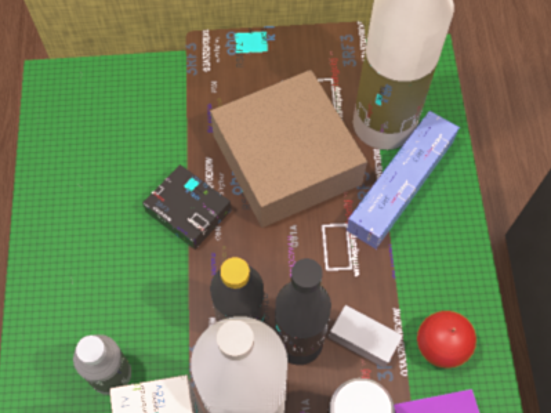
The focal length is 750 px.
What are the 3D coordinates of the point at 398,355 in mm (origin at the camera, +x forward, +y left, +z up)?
(911, -151, -183)

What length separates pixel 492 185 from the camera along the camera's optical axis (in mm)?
1905

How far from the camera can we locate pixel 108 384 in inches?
33.41

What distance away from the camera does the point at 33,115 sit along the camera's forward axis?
3.515 feet

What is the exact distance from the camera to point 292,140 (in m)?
0.977

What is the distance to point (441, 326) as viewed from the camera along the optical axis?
86.8 cm

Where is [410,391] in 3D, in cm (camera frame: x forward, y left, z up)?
(89.4, -16.3, -22.3)

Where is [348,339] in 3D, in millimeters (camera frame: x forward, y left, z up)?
(892, -88, -159)

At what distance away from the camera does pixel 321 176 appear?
953 millimetres

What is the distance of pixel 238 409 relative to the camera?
650 millimetres

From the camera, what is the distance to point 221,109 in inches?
39.28

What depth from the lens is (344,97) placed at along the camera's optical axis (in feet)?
3.550
